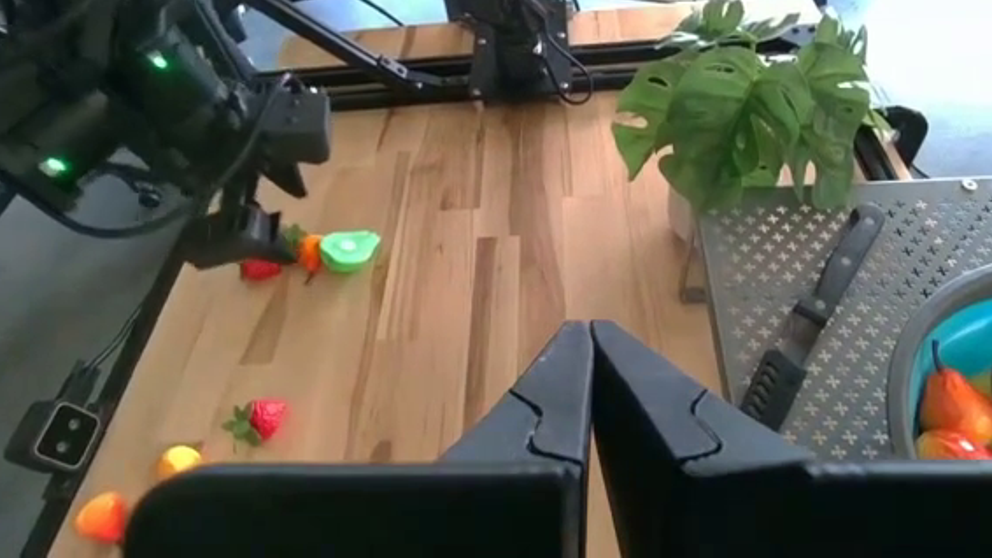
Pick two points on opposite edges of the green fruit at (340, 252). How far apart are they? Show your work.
True size ≈ 4.9 cm
Edge pixels: (321, 252), (374, 252)
Size in the image = 374 − 321 = 53 px
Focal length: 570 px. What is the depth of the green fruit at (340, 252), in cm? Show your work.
Depth = focal length × true size ÷ size in the image = 570 × 4.9 ÷ 53 = 52.7 cm
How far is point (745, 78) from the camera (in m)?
0.370
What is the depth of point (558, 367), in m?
0.081
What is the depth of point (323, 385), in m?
0.495
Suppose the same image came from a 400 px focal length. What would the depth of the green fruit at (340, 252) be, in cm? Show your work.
Depth = focal length × true size ÷ size in the image = 400 × 4.9 ÷ 53 = 37.0 cm
